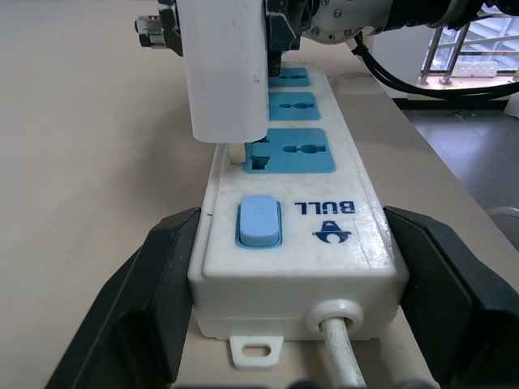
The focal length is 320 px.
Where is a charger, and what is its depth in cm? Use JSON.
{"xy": [225, 74], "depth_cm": 8.1}
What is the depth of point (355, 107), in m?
0.23
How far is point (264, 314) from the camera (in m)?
0.09
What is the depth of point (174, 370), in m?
0.07
